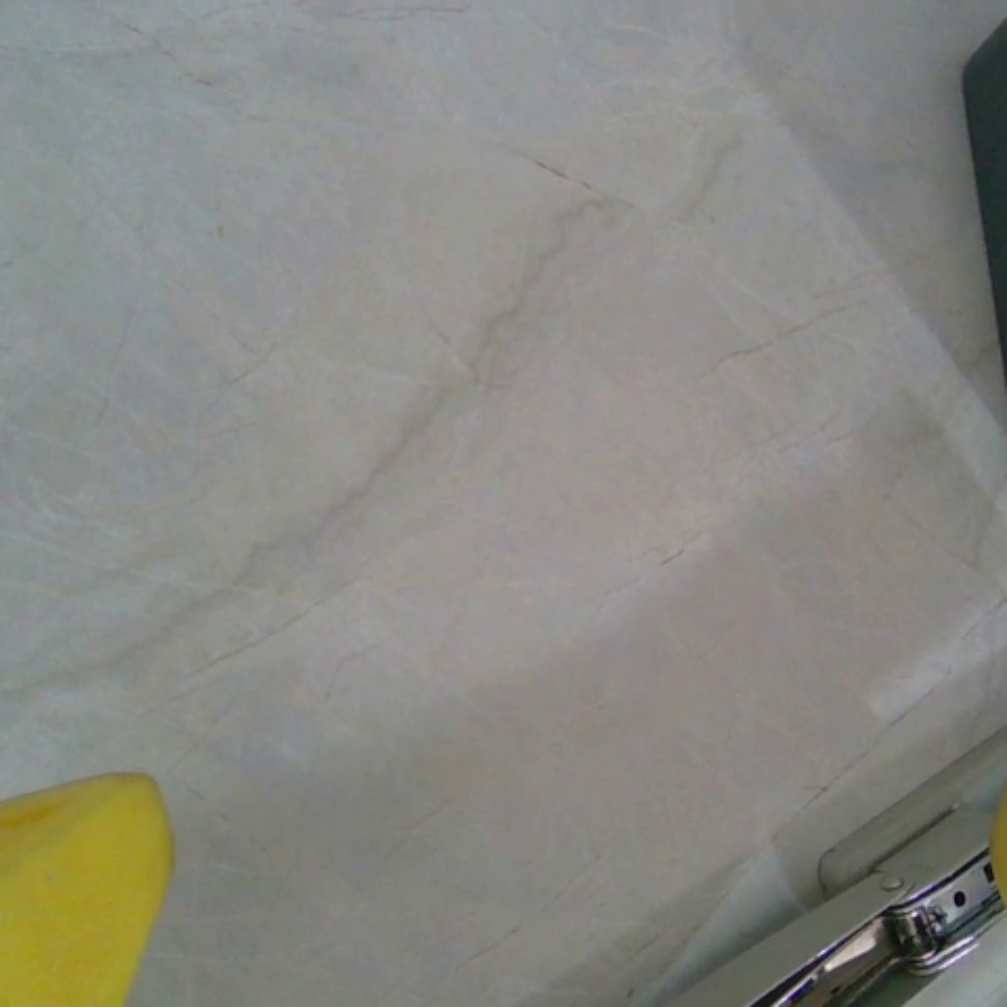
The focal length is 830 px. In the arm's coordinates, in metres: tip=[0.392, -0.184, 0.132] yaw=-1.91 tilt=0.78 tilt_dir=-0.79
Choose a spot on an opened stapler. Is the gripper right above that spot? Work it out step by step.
Opened stapler: at (901, 924)
Going straight down, the gripper lands at: (395, 758)
Gap right in the image: about 0.125 m
Gap up in the image: about -0.044 m
Image right, in the arm's axes = (cos(yaw), sin(yaw)) = (cos(-1.91), sin(-1.91)) = (-0.333, -0.943)
Image up, in the arm's axes = (-sin(yaw), cos(yaw)) = (0.943, -0.333)
Move = gap right * image right + gap up * image up = 0.125 * (-0.333, -0.943) + (-0.044) * (0.943, -0.333) = (-0.083, -0.103) m
Goal = tip + move = (0.392, -0.184) + (-0.083, -0.103) = (0.309, -0.287) m
Distance to move = sqrt((-0.083)^2 + (-0.103)^2) = 0.132 m
Lined up (within 0.02 m)? 0.132 >= 0.02, so no
